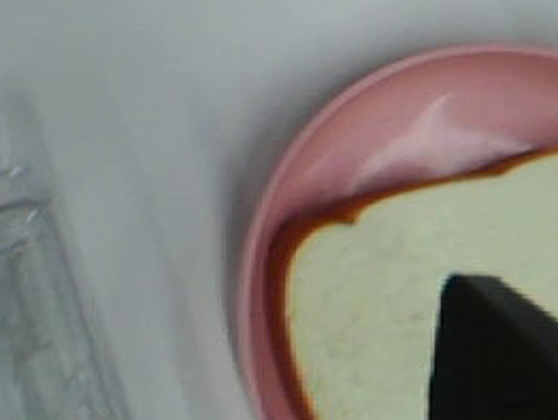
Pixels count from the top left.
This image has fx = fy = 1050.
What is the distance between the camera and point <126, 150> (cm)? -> Its depth is about 39.0 cm.
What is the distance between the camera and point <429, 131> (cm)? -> Its depth is about 41.5 cm.
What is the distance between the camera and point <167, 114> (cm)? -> Its depth is about 39.5 cm.
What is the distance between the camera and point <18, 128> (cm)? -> Its depth is about 37.9 cm.
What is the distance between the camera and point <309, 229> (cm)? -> Its depth is about 38.3 cm.
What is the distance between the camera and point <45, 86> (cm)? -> Its depth is about 38.3 cm.
